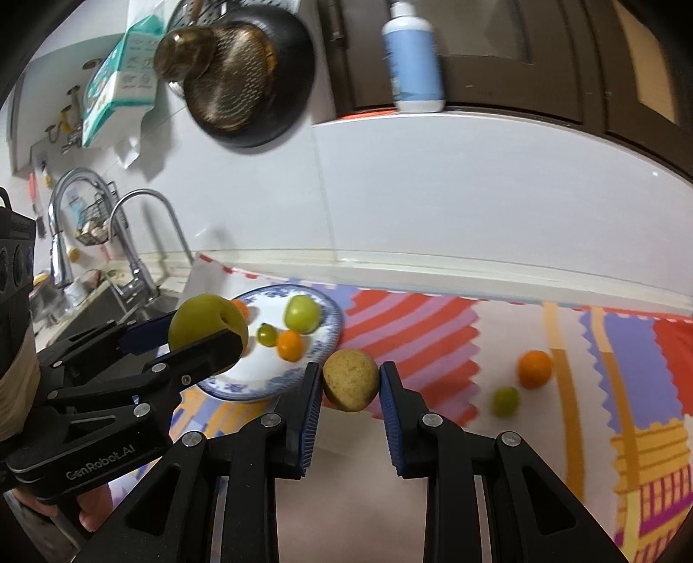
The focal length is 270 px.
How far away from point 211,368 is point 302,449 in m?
0.072

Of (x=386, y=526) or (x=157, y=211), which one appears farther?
(x=157, y=211)

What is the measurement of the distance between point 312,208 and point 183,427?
33.5cm

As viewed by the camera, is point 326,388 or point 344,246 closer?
point 326,388

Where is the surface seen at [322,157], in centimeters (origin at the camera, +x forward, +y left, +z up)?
(31.0, 3.5, 18.1)

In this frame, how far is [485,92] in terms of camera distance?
237mm

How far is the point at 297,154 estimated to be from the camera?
0.317m

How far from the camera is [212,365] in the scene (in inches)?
4.65

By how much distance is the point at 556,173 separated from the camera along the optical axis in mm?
215

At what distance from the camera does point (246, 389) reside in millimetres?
271

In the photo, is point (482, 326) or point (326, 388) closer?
point (326, 388)

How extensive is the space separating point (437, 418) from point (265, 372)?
25.6cm

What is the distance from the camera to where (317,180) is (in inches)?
13.15

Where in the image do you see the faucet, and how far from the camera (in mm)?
[128, 244], 454 mm

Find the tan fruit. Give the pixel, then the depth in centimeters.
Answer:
(351, 380), 10.9 centimeters

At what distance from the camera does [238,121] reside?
26.7cm

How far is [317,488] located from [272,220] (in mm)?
370

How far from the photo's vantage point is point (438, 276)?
1.131ft

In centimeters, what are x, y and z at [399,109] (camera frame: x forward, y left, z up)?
(26.3, -6.0, 23.0)

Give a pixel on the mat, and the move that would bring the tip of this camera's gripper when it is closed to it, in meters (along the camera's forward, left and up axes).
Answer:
(433, 329), offset (0.189, -0.102, -0.003)

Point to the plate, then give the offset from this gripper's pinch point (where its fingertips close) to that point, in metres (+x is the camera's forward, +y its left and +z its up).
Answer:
(243, 390), offset (0.140, 0.121, -0.067)
